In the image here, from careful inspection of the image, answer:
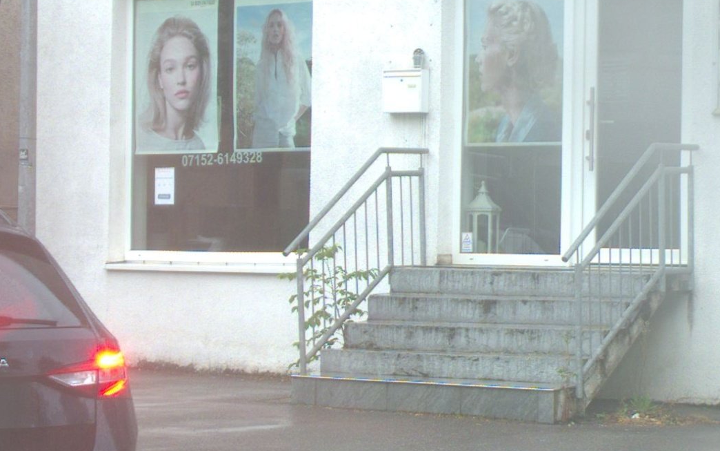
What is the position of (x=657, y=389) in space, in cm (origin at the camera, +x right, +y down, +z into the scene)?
(209, 114, 1653)

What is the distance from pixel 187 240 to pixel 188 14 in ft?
8.35

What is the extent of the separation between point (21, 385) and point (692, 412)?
8.00 meters

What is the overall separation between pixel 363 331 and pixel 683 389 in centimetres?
253

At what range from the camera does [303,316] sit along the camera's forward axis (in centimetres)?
1850

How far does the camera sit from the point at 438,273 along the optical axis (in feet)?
55.9

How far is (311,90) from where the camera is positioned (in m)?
18.9

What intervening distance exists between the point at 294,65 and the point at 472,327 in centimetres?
346

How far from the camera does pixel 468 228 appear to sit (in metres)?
17.7

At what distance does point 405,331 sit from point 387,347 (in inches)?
8.2

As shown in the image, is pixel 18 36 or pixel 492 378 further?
pixel 18 36

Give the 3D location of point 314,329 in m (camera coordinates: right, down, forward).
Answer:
(-0.36, 0.80, 18.46)

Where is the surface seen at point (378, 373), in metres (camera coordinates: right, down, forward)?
(0.13, 1.02, 16.27)

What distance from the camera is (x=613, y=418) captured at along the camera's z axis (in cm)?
1551

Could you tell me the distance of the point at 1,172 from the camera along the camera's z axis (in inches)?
921

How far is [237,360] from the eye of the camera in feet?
62.1

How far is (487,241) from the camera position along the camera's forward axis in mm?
17761

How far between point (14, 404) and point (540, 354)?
791 centimetres

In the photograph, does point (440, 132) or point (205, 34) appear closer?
point (440, 132)

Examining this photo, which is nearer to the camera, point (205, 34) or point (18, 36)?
point (205, 34)

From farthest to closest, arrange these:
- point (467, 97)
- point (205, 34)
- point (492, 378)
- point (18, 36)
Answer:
point (18, 36)
point (205, 34)
point (467, 97)
point (492, 378)

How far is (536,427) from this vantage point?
49.4 feet

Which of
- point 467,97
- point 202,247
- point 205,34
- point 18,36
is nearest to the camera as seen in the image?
point 467,97
